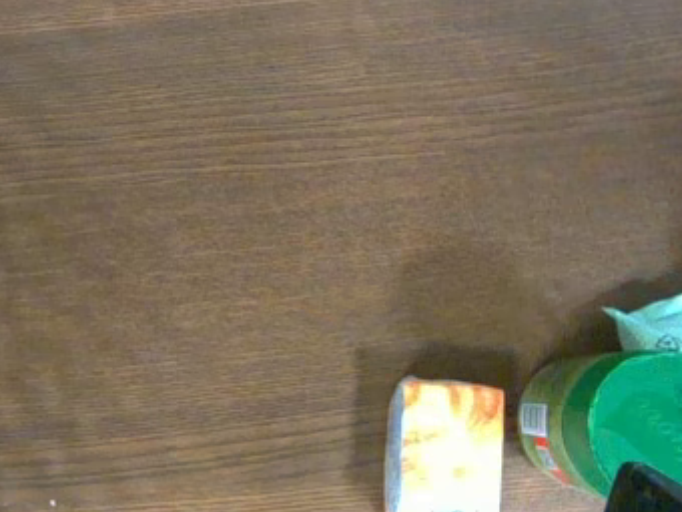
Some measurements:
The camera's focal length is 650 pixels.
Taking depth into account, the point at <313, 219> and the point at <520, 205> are 4.6 in apart.
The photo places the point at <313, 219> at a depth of 14.8 in.
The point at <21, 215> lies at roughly 14.1 in from the camera.
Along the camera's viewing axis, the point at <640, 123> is 16.0 in out.
